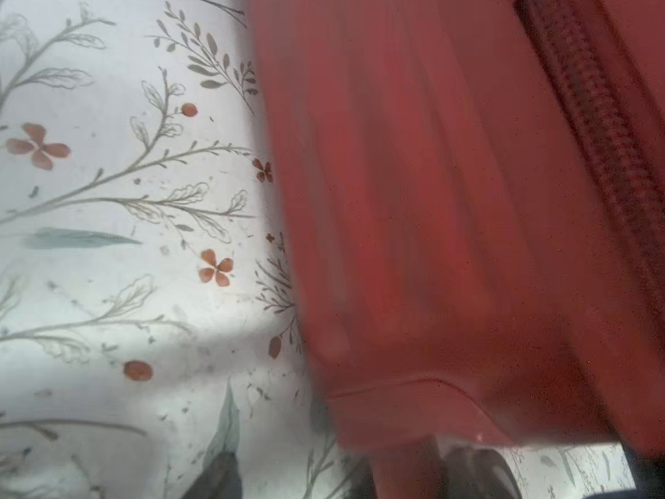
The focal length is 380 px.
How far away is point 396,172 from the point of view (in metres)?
0.108

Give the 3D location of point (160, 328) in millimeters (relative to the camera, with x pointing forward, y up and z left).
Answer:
(122, -23, 52)

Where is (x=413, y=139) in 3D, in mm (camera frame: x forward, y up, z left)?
(106, 28, -22)

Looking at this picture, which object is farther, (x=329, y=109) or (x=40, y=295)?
(x=329, y=109)

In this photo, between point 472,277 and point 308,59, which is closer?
point 472,277

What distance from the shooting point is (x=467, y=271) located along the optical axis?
0.092 meters

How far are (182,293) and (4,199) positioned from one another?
51 mm

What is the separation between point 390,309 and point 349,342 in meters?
0.017

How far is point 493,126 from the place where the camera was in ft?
0.296

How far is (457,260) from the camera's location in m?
0.093

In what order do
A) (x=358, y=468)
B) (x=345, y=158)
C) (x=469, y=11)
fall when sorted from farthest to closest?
(x=358, y=468)
(x=345, y=158)
(x=469, y=11)

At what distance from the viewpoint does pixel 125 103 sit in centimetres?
14.1

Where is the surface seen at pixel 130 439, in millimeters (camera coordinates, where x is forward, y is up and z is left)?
(107, -48, 54)

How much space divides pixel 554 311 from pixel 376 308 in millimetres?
45

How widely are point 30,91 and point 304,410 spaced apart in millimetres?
131

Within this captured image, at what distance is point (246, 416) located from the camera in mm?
129

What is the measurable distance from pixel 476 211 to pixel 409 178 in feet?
0.071

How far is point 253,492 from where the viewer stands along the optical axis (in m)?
0.123

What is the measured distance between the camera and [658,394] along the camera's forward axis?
71 millimetres

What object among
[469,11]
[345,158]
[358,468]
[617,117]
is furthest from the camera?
[358,468]

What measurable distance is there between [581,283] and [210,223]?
0.393 feet

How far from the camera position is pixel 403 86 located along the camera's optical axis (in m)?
0.109

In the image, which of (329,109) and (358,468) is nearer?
(329,109)
